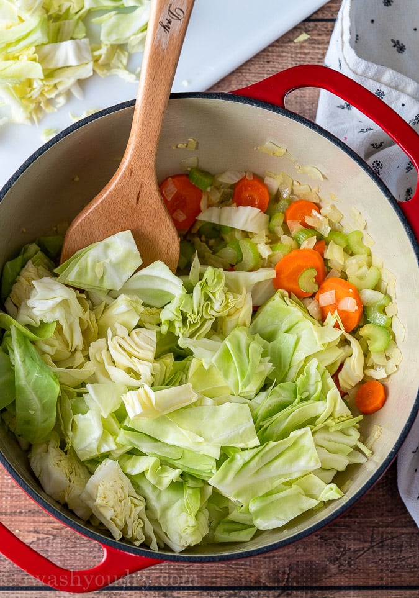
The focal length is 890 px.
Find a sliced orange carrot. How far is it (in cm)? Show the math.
Position in the image: (340, 302)
Endpoints: (324, 280), (357, 324)
Span in pixels = √((357 − 324)² + (324 − 280)²) = 55 px
Real span ≈ 3.3 cm
Depth = focal length × real span / span in pixels = 890 × 3.3 / 55 = 53.4 cm
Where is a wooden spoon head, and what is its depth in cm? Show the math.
Position in the image: (126, 218)
Endpoints: (76, 217), (175, 228)
Span in pixels = √((175 − 76)² + (228 − 217)²) = 100 px
Real span ≈ 5.8 cm
Depth = focal length × real span / span in pixels = 890 × 5.8 / 100 = 51.6 cm
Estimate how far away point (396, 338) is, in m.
0.530
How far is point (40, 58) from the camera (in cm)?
55.7
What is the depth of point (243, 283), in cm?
53.6
